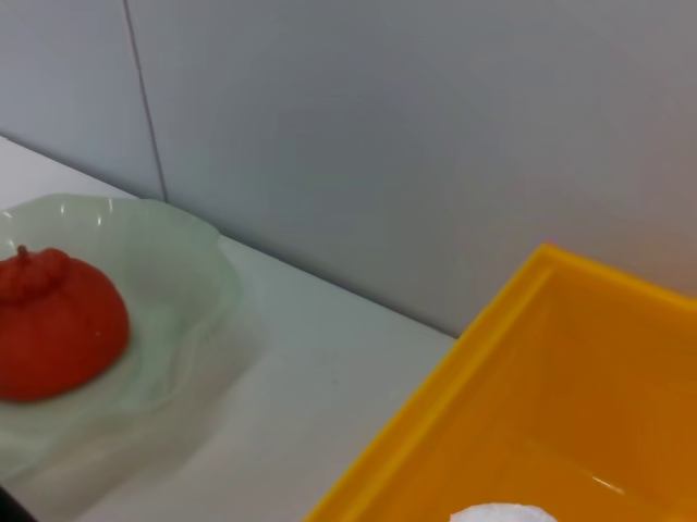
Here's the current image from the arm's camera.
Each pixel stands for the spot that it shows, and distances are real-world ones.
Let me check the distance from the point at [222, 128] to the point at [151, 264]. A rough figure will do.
Around 11 cm, point to point.
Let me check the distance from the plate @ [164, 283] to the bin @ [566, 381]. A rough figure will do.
Around 25 cm, point to point.
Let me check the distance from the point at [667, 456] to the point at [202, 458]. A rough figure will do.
Around 23 cm, point to point.
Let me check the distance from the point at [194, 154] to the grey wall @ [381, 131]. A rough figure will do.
Around 18 cm, point to point.
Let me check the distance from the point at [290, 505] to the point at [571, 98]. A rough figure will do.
Around 24 cm, point to point.
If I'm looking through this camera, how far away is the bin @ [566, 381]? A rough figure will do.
About 33 cm from the camera.
